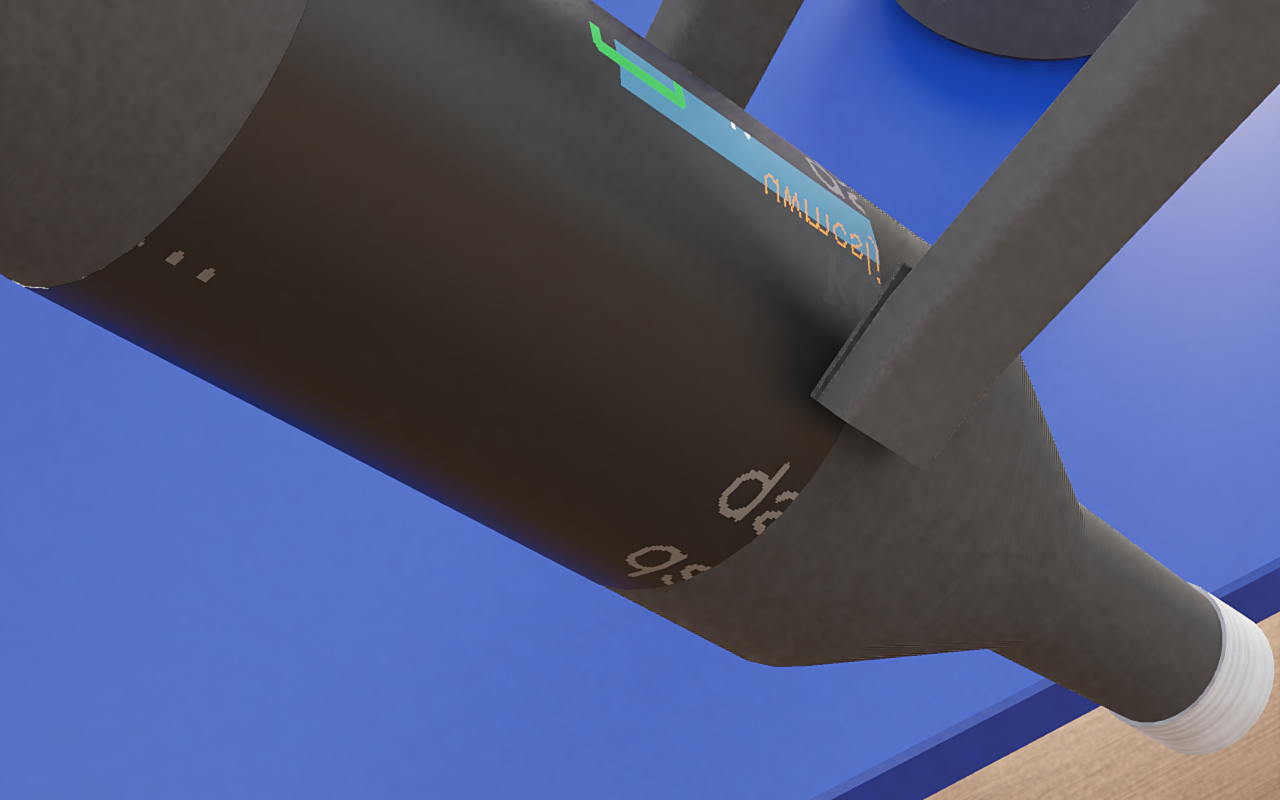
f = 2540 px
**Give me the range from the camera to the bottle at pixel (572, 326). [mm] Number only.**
347

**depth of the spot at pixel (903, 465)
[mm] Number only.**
387

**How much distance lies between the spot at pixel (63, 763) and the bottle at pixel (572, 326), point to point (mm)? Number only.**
381

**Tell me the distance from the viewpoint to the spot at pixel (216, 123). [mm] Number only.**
310

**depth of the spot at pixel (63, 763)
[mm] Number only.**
682

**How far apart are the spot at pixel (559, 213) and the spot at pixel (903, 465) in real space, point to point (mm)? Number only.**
78

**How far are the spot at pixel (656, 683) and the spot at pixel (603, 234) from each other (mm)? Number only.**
381

